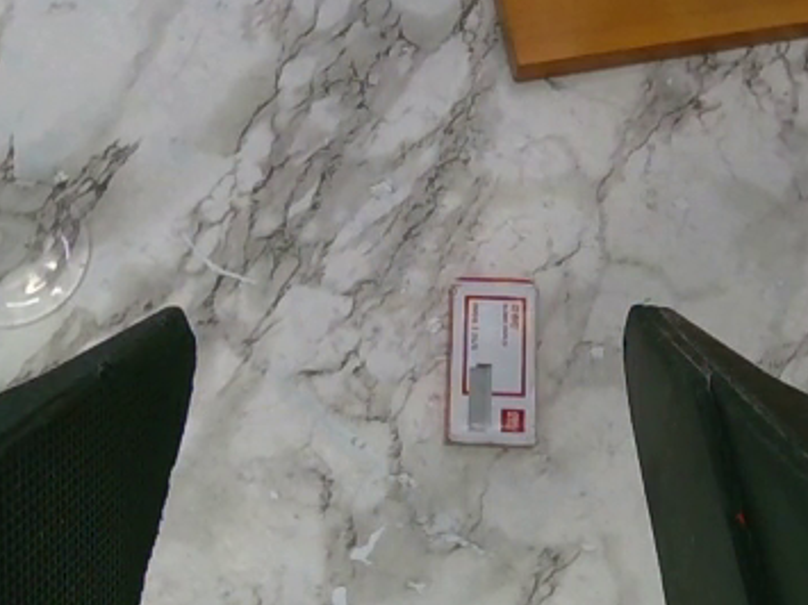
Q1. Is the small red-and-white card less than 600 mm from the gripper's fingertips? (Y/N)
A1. Y

